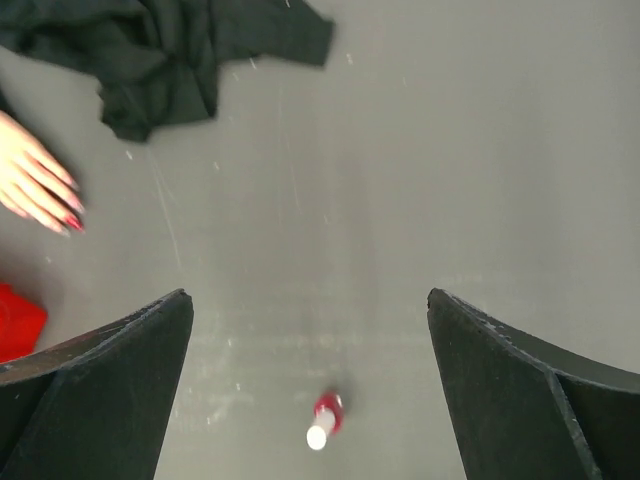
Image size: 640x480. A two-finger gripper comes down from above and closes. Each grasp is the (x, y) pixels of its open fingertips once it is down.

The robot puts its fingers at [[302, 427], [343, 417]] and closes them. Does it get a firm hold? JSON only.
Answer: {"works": true}

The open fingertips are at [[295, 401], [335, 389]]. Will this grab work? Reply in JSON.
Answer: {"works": false, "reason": "misses"}

